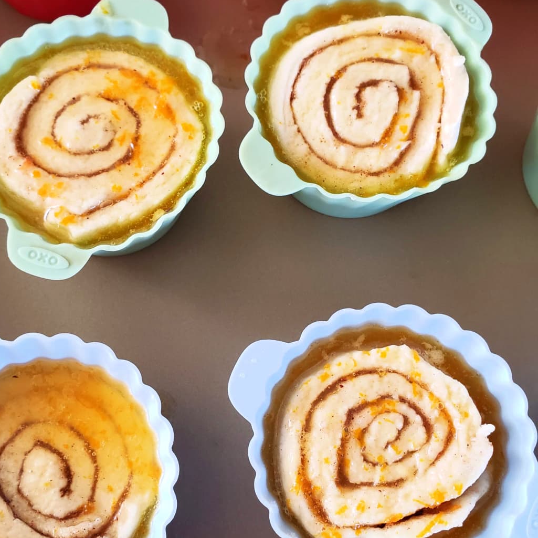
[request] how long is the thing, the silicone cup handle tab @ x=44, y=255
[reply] 0.8 inches
